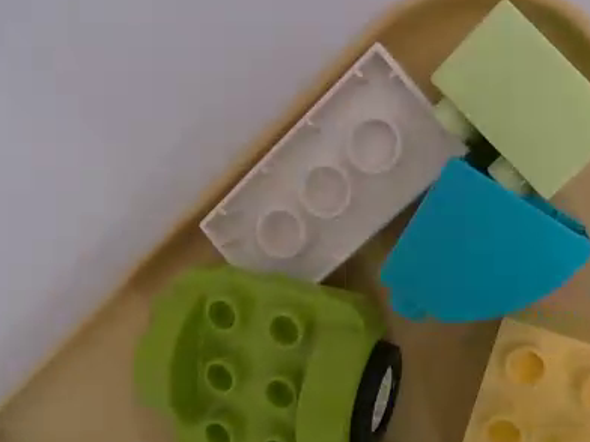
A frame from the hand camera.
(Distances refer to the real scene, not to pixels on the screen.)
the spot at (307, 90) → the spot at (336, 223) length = 1.3 inches
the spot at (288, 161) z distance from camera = 5.8 inches
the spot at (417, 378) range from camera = 5.9 inches
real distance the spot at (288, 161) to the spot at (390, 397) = 2.5 inches
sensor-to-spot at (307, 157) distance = 5.7 inches
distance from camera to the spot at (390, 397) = 5.6 inches
